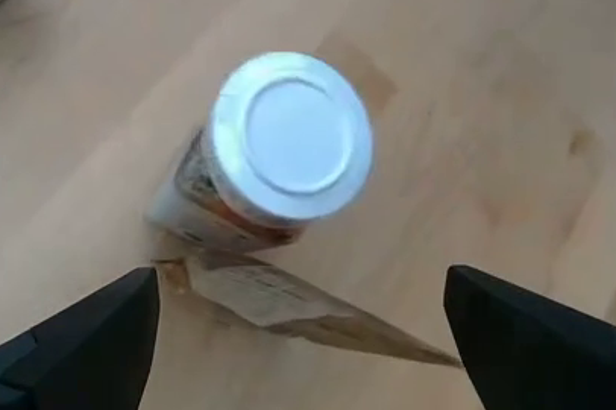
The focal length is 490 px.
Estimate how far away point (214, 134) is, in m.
0.118
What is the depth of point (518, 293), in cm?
8.9
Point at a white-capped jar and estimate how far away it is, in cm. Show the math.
Position in the image: (272, 167)
Endpoints: (207, 123), (341, 206)
Size in the image = √((341 − 207)² + (206 − 123)²) = 158 px
Physical size ≈ 4.0 cm
Depth = focal length × physical size / size in the image = 490 × 4.0 / 158 = 12.4 cm
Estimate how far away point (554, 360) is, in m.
0.073
